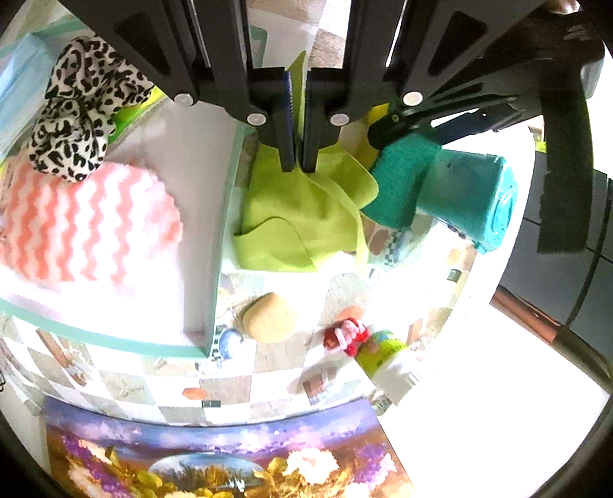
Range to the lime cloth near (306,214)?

About 14.0 centimetres

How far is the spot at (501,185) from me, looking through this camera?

About 13.8 centimetres

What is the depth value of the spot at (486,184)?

About 14.3 centimetres

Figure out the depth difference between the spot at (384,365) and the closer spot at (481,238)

About 5.8 centimetres

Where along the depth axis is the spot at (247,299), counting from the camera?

About 18.6 centimetres

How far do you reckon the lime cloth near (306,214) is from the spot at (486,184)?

About 14.6 centimetres

